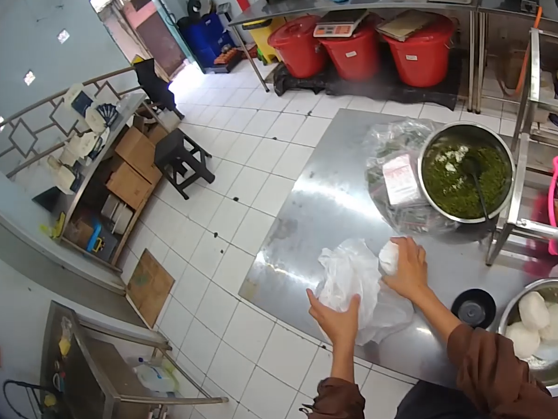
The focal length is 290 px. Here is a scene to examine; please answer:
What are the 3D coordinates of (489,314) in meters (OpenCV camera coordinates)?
(0.402, 0.233, 0.440)

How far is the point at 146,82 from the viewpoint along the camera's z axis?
2775mm

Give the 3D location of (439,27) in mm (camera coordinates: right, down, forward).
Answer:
(959, -1191, 1366)

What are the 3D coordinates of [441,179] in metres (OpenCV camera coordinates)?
(0.377, -0.067, 0.595)

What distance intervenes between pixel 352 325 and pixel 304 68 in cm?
226.5

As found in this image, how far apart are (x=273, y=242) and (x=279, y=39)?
2.034m

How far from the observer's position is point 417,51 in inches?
57.72

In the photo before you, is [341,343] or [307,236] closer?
[341,343]

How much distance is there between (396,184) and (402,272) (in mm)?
233

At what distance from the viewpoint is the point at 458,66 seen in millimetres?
1699

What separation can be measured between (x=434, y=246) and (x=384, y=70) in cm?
169.5

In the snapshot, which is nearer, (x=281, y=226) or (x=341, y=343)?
(x=341, y=343)

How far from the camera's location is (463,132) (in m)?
0.598

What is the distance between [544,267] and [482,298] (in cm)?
19.6

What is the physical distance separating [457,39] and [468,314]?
2.381m

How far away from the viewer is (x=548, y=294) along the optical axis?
1.270 ft

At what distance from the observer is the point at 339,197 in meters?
0.764

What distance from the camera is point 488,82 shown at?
159.9cm

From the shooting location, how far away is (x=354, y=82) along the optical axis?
2.065 meters

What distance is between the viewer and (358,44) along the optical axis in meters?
1.743
